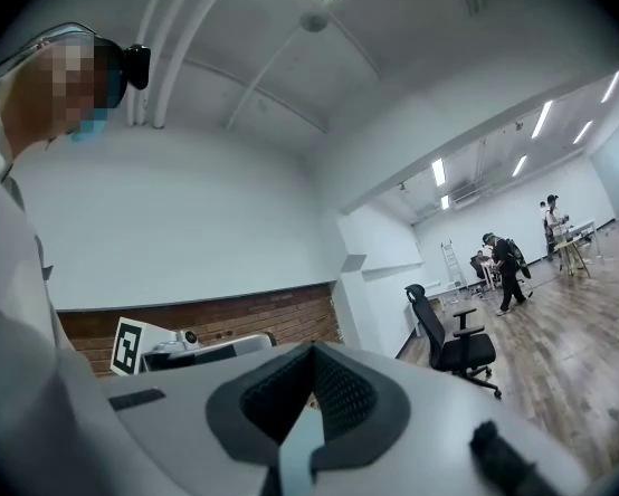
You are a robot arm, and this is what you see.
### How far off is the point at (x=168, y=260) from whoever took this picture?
798 millimetres.

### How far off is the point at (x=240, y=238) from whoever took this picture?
1192 millimetres.

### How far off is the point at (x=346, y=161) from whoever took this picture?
1859 millimetres.

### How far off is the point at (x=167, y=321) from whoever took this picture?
766 millimetres.

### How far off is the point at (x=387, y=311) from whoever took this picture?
2624 millimetres.

